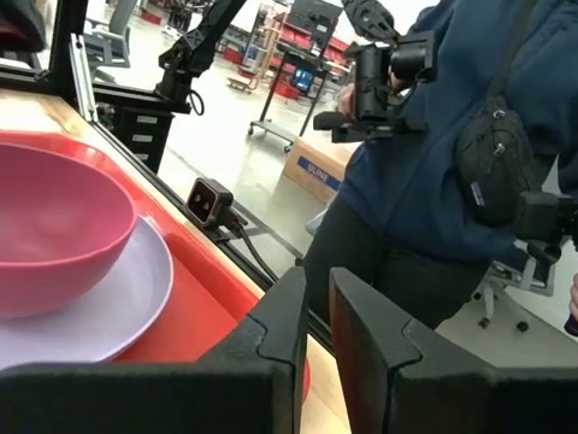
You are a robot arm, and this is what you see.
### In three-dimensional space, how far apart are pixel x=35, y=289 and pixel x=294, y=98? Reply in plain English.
That's roughly 427.7 cm.

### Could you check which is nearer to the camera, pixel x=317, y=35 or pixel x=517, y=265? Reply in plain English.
Pixel x=517, y=265 is closer.

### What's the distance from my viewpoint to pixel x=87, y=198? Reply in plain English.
I'd estimate 31.9 cm.

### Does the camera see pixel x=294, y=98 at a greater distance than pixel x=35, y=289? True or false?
True.

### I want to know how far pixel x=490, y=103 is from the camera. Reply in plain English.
Close to 52.5 cm.

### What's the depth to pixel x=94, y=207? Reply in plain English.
About 31.6 cm.

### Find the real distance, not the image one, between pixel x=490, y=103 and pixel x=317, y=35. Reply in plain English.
Somewhere around 373.9 cm.

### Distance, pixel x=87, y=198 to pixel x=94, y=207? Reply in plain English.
They're about 1.1 cm apart.

